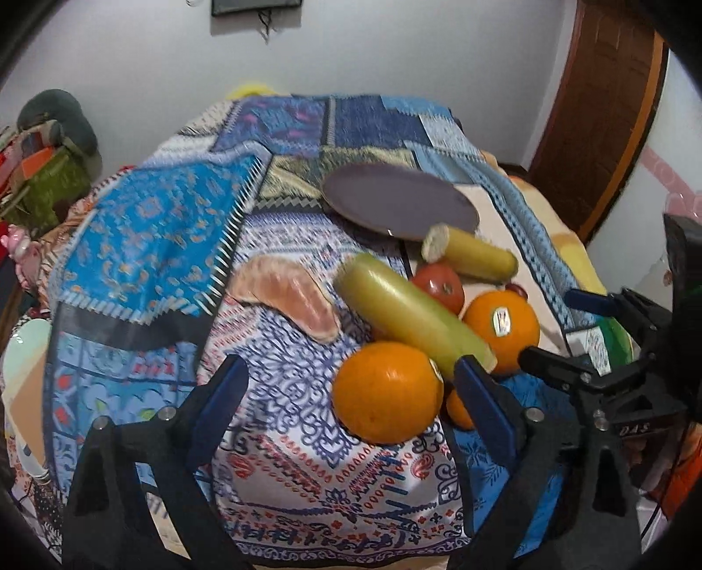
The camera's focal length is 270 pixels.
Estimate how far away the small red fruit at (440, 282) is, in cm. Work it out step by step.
Physical size ≈ 4.2 cm
Edge pixels: (420, 267), (464, 300)
Size in the image = √((464 - 420)² + (300 - 267)²) = 55 px
Distance from the camera = focal length × physical size / size in the image = 270 × 4.2 / 55 = 20.6 cm
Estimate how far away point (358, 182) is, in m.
0.335
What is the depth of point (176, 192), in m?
0.252
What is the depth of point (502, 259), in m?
0.236
